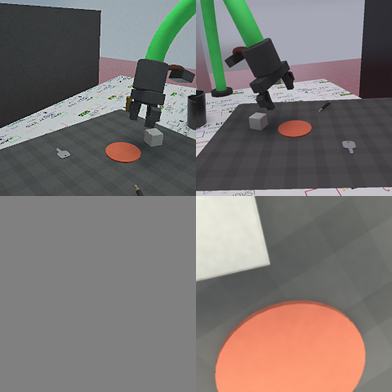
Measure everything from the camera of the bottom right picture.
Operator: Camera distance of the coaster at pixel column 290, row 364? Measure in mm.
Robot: 215 mm
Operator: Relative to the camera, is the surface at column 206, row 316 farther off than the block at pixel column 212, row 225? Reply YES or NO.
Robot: YES
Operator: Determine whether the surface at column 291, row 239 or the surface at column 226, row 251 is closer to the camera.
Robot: the surface at column 226, row 251
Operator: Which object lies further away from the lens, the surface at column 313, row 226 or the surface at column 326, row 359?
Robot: the surface at column 326, row 359
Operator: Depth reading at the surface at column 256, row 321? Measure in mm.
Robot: 199 mm
